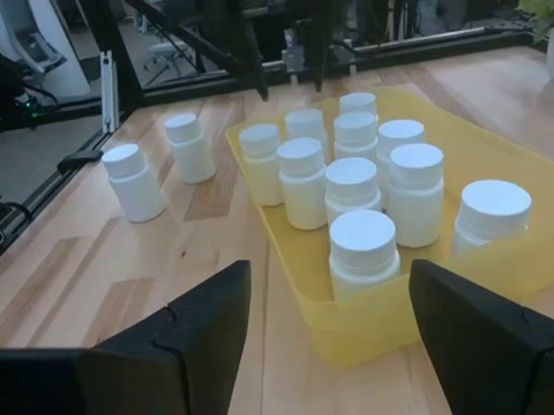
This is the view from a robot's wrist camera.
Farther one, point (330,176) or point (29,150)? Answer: Looks like point (29,150).
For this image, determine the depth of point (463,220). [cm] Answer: About 21 centimetres.
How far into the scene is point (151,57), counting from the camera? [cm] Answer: 226 centimetres or so.
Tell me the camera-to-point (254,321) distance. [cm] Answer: 26 centimetres.
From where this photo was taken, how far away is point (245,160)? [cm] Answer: Point (245,160) sits about 35 centimetres away.
